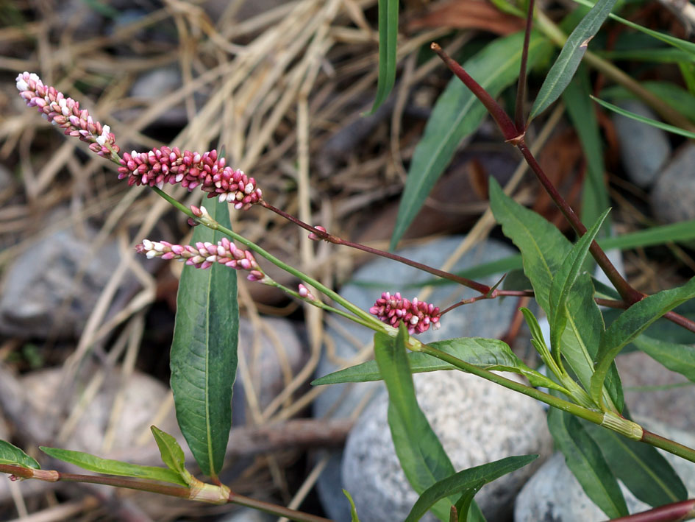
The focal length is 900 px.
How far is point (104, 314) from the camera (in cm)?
33.5
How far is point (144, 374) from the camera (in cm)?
33.4
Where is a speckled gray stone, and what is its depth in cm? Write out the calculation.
Location: (640, 144)
Edge pixels: (629, 100), (651, 184)
Size in the image = sqrt((651 - 629)^2 + (184 - 100)^2) = 87 px
True size: about 3.0 cm
Depth = focal length * true size / size in the image = 900 * 3.0 / 87 = 31.0 cm
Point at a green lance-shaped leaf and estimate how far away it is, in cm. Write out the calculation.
Location: (206, 352)
Edge pixels: (204, 471), (215, 202)
Size in the image = sqrt((215 - 204)^2 + (471 - 202)^2) = 269 px
True size: about 5.9 cm
Depth = focal length * true size / size in the image = 900 * 5.9 / 269 = 19.7 cm
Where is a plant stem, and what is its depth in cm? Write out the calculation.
Location: (377, 251)
Edge pixels: (260, 205), (487, 291)
Size in the image = sqrt((487 - 260)^2 + (291 - 205)^2) = 243 px
True size: about 4.8 cm
Depth = focal length * true size / size in the image = 900 * 4.8 / 243 = 17.8 cm
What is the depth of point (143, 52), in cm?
40.8
